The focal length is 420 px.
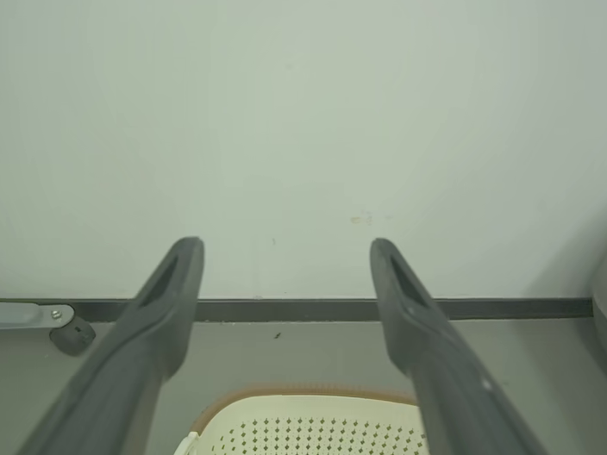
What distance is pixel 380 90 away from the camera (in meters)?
0.526

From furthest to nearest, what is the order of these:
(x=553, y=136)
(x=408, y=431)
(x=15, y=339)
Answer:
(x=15, y=339)
(x=553, y=136)
(x=408, y=431)

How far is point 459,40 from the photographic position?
497 millimetres

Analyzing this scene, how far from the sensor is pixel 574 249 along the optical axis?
2.227 feet

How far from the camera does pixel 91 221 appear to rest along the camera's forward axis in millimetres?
611

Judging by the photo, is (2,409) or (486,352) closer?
(2,409)

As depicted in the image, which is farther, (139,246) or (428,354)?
(139,246)

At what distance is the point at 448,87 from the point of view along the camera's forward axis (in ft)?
1.730

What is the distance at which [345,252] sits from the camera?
0.665 metres

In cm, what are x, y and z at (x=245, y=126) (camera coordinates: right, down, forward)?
(-7.4, -13.0, 54.3)

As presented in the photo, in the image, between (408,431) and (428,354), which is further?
(408,431)

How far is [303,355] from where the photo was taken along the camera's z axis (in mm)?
685

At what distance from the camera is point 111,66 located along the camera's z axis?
0.493 meters

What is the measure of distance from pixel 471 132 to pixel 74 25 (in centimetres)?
50.2

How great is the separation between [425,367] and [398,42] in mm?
485

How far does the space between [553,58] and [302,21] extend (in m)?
0.305

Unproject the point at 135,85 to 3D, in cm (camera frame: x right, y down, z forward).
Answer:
(-20.4, -17.4, 50.7)

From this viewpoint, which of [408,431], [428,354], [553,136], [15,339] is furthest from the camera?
[15,339]

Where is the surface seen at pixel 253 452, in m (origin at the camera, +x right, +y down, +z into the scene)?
(-0.059, 0.271, 0.491)

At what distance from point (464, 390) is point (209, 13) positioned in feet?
1.622

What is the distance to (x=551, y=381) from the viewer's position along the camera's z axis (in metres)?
0.669

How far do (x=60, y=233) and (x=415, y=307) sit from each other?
0.656m

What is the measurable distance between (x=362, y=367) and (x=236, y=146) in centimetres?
39.7
